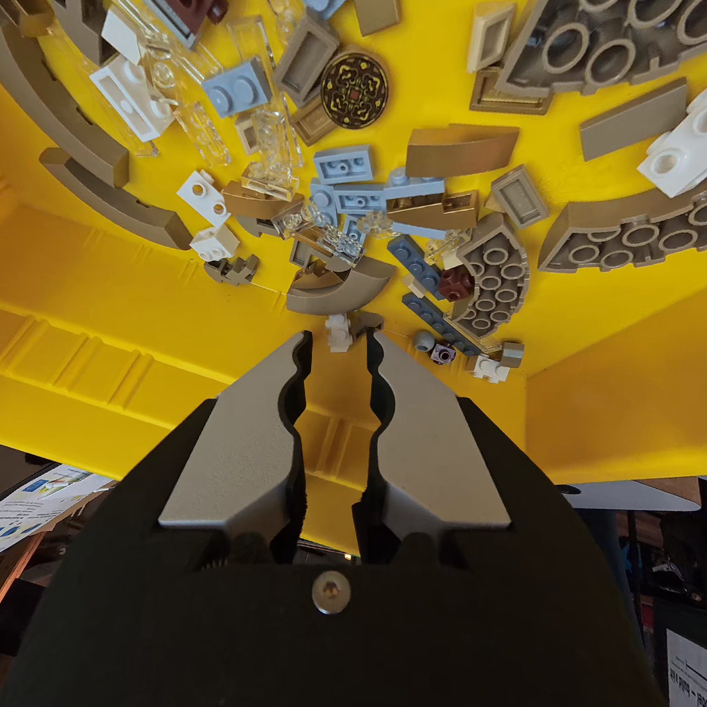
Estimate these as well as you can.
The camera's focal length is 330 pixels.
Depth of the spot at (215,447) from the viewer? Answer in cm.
7.8 cm
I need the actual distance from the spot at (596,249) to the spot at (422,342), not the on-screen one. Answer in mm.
74 mm
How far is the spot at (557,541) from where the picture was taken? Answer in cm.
6.1 cm
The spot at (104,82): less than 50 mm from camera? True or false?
false
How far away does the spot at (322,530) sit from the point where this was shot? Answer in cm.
13.1 cm
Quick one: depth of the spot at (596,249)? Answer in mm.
90 mm
